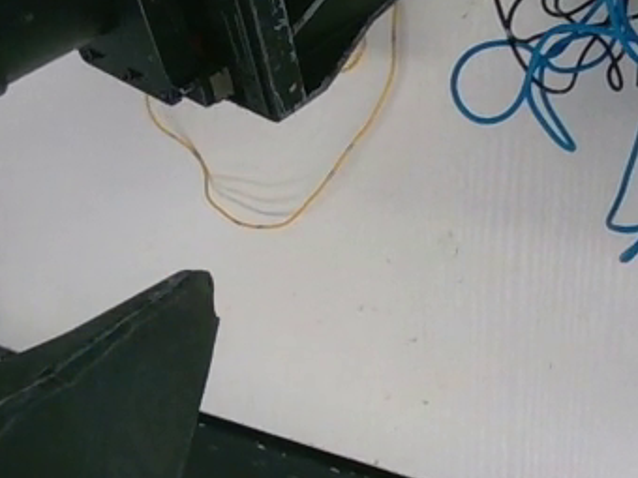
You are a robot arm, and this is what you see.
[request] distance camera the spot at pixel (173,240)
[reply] 16.3 inches.
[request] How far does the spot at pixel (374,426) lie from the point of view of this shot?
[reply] 14.8 inches.
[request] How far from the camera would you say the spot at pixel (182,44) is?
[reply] 8.8 inches.
